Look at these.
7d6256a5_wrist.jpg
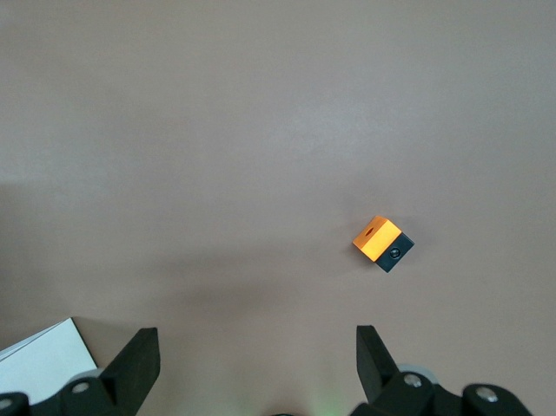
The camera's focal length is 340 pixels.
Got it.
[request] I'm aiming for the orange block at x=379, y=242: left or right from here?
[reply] right
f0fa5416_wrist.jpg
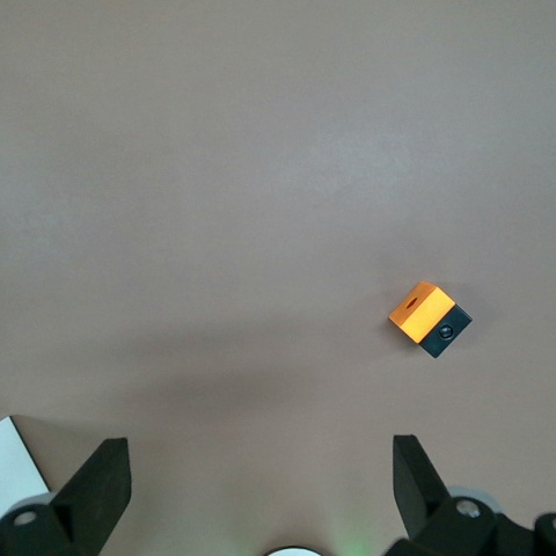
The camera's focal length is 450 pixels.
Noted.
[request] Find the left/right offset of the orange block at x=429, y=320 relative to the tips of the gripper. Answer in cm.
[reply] right 19.0 cm
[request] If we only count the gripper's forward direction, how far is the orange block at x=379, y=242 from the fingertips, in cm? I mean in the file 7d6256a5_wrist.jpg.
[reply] 40.6 cm
